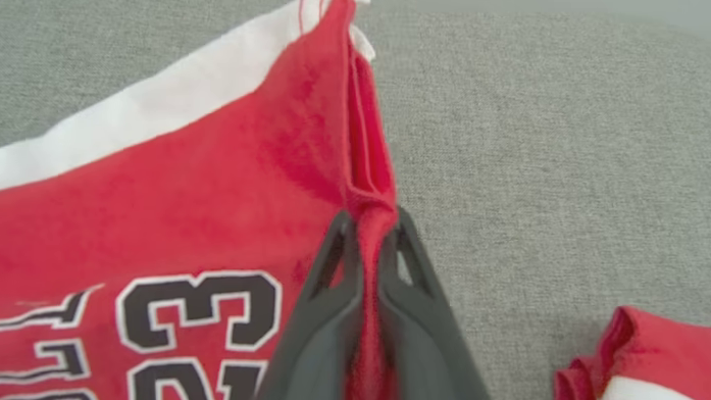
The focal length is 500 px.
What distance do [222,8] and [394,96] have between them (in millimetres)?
95

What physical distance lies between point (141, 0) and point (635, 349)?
248mm

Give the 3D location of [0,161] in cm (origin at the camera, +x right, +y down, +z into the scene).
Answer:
(-11.6, -1.2, 16.0)

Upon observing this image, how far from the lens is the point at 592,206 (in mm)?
216

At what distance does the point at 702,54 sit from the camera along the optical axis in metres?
0.305

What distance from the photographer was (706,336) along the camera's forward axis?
165 mm

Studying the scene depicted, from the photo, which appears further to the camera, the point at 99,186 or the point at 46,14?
the point at 46,14

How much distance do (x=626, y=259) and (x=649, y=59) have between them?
14.2cm

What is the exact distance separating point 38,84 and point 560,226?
0.219 m

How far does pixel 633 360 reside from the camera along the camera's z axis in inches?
5.91

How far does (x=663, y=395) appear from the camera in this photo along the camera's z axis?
147mm

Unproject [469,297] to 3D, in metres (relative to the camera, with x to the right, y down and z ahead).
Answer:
(0.042, 0.035, 0.185)

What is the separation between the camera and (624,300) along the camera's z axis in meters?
0.196

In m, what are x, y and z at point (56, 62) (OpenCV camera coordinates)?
(-0.124, -0.057, 0.203)

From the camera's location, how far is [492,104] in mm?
235

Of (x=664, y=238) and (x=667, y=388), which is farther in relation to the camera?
(x=664, y=238)

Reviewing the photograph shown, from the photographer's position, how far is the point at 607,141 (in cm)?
23.8

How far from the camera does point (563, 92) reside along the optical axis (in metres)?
0.249

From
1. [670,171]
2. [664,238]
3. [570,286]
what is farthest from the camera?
[670,171]

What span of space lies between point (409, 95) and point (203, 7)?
0.358 ft

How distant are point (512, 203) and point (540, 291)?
0.123ft

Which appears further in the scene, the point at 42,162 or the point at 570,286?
the point at 570,286

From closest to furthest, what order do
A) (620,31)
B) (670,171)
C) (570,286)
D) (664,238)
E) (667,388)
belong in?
(667,388), (570,286), (664,238), (670,171), (620,31)
